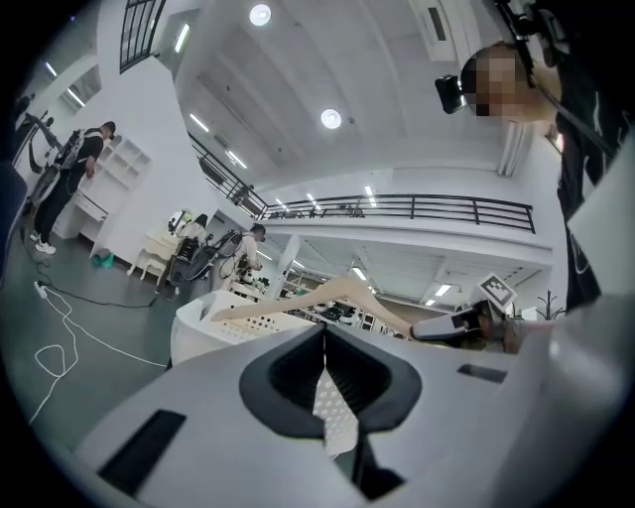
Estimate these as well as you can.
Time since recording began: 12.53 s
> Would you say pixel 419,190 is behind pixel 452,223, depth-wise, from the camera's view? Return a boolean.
True
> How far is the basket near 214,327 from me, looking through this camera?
~0.9 feet
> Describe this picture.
A fisheye view over a dark gripper shows a curved wooden piece and a white perforated container, with several people in a large white hall with an upper railing.
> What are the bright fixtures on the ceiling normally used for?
They are used to light up the room.
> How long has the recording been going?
12.53 s
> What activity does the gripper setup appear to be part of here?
Handling a wooden clothes hanger
